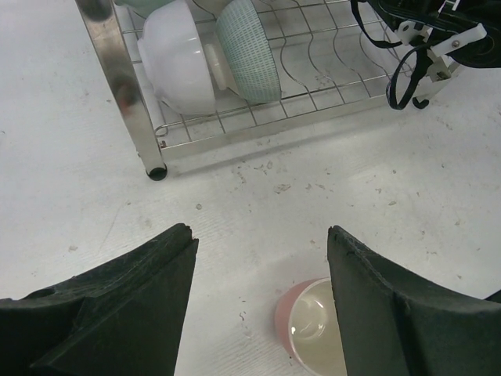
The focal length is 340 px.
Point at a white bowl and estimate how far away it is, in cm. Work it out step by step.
Position in the image: (169, 42)
Edges: (144, 71), (204, 53)
Size in the image = √((204 − 144)² + (71 − 53)²) = 63 px
Real size ≈ 5.7 cm
Depth = focal length × real size ÷ size in the image = 340 × 5.7 ÷ 63 = 30.8 cm
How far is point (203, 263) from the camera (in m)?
0.372
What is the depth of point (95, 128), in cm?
39.0
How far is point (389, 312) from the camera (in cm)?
6.8
